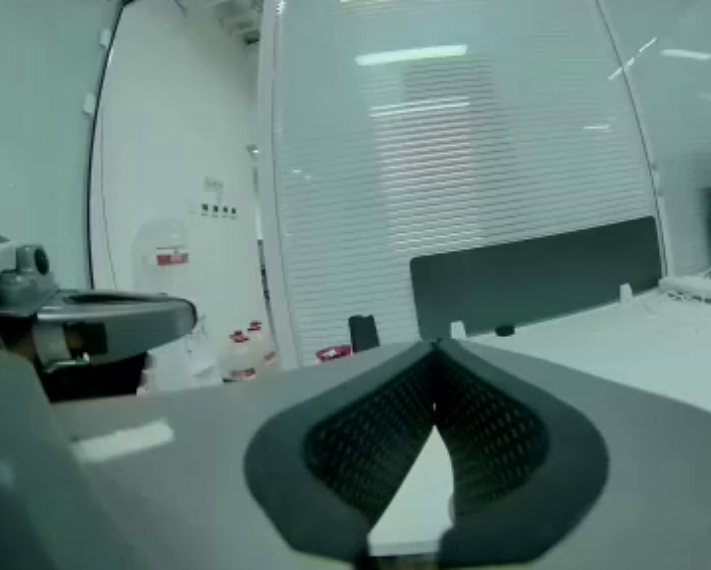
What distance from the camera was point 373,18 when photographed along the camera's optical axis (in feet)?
2.46

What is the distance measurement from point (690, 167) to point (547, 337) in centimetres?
82.8

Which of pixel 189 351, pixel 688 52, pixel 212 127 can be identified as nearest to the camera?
pixel 688 52

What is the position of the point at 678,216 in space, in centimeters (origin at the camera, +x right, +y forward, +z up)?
(105.1, 61.6, 15.1)

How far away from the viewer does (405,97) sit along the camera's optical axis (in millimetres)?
777

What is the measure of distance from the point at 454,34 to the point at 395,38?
0.20 metres

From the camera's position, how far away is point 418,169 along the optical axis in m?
0.81

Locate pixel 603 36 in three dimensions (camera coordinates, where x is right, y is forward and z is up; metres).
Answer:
(0.832, 0.557, 0.828)

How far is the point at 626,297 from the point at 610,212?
0.27 metres

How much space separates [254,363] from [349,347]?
79.55 inches

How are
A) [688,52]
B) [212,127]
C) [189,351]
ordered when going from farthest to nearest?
[212,127]
[189,351]
[688,52]

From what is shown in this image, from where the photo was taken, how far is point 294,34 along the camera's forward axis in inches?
32.39

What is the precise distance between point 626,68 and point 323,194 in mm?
1143

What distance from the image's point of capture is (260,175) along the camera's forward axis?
89.8cm

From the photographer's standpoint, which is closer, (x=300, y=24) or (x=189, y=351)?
(x=300, y=24)

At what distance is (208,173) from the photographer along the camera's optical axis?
2.39 meters

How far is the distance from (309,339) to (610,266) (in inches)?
36.80

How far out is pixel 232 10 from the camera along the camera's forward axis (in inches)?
87.33

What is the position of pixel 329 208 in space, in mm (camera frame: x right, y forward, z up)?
(-81, 886, 222)

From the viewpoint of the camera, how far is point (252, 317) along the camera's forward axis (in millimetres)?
2851

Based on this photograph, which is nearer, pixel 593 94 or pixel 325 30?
pixel 593 94

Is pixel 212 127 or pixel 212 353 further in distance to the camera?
pixel 212 127

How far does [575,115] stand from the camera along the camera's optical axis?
2.147ft
